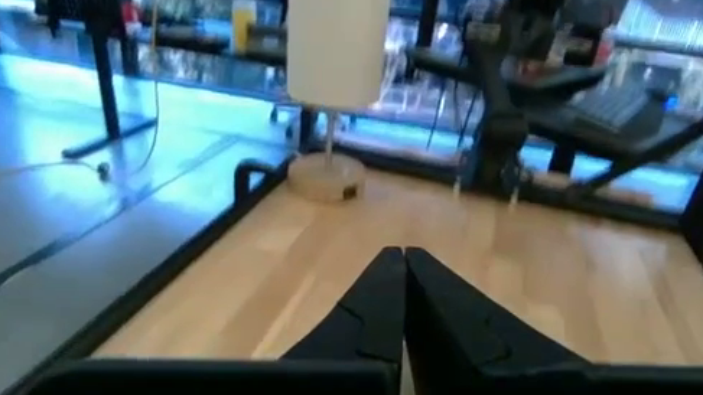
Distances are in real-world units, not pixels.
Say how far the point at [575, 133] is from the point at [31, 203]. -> 241.6 centimetres
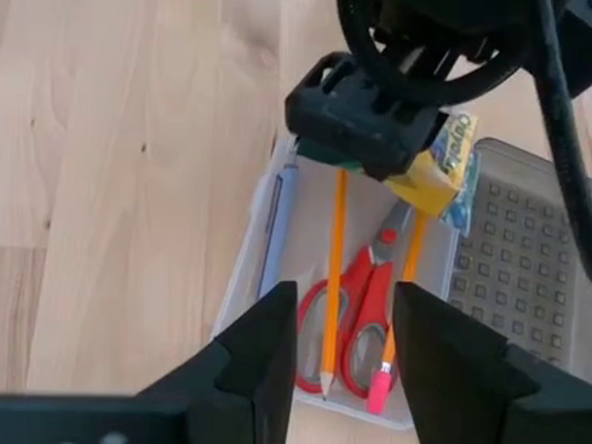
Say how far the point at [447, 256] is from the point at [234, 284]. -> 15.8 centimetres
